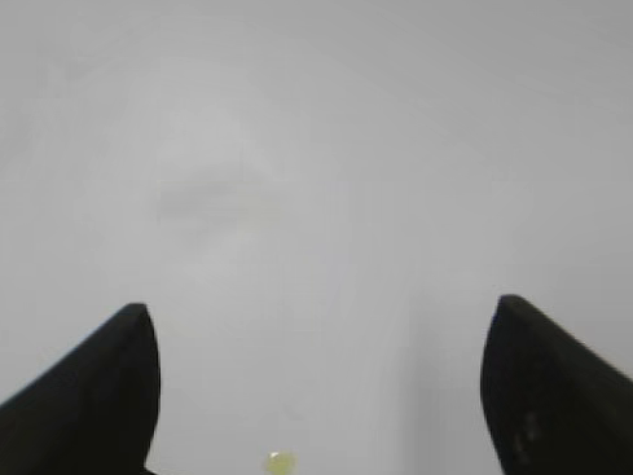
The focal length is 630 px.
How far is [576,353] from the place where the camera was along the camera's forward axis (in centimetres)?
9.8

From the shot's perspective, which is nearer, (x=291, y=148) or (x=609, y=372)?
(x=609, y=372)

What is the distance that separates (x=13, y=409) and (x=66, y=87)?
0.901 feet

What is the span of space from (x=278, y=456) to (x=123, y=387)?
0.21m

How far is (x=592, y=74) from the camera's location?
0.981 ft

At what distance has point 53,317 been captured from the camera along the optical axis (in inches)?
12.29

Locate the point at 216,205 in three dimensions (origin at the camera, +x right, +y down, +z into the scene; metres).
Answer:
(-0.049, -0.016, 0.310)

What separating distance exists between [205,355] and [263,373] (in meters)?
0.03

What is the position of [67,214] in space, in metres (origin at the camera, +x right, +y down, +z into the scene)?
(-0.122, -0.012, 0.316)

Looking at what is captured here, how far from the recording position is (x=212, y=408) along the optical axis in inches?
11.88

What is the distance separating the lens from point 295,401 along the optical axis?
0.30 m

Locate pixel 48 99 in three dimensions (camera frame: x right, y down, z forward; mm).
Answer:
(-135, -70, 323)

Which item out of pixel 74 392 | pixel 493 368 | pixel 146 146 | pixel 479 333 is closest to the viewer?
pixel 74 392

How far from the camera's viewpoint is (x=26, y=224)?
31.8 cm

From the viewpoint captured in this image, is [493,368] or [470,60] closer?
[493,368]

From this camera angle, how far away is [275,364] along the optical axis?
30.1 centimetres

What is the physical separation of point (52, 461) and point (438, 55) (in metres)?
0.27

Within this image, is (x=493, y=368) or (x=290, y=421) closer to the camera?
(x=493, y=368)

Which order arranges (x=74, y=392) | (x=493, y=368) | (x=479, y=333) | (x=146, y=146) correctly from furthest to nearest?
(x=146, y=146) → (x=479, y=333) → (x=493, y=368) → (x=74, y=392)

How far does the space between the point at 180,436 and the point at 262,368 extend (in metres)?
0.05

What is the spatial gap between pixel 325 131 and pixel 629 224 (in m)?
0.15

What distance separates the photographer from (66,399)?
8.4 cm

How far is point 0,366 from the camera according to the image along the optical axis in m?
0.31
